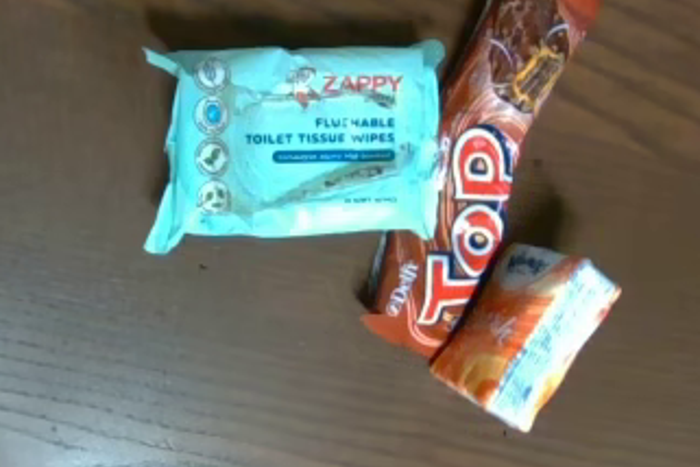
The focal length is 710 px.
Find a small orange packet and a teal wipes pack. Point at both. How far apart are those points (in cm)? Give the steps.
Small orange packet: at (548, 295), depth ~ 28.4 cm
Teal wipes pack: at (306, 127), depth ~ 27.4 cm
Difference across the image ~ 11.8 cm
Depth difference = 28.4 - 27.4 = 1.0 cm
Distance = sqrt(difference across the image**2 + depth difference**2) = sqrt(11.8**2 + 1.0**2) = 11.8 cm
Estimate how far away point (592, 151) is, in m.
0.34
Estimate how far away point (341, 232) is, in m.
0.32
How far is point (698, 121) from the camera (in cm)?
34.4
